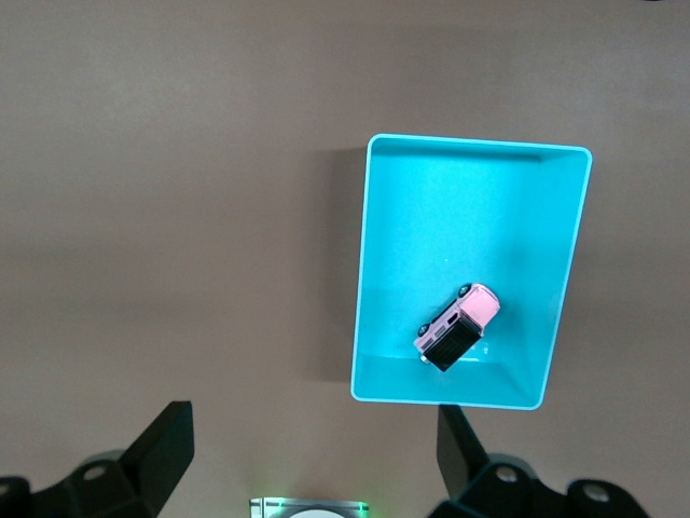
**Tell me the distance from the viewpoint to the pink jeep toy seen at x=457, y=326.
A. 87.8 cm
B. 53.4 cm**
B. 53.4 cm

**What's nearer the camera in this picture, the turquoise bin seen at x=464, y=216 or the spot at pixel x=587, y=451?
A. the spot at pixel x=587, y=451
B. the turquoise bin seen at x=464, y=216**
B. the turquoise bin seen at x=464, y=216

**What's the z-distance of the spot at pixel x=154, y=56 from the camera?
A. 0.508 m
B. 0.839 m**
A. 0.508 m

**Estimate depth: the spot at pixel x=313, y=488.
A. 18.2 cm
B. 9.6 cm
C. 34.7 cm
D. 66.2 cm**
D. 66.2 cm

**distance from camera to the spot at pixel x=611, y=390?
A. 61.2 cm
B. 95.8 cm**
A. 61.2 cm

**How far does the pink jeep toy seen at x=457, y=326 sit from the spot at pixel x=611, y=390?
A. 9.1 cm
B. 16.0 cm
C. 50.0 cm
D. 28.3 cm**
D. 28.3 cm

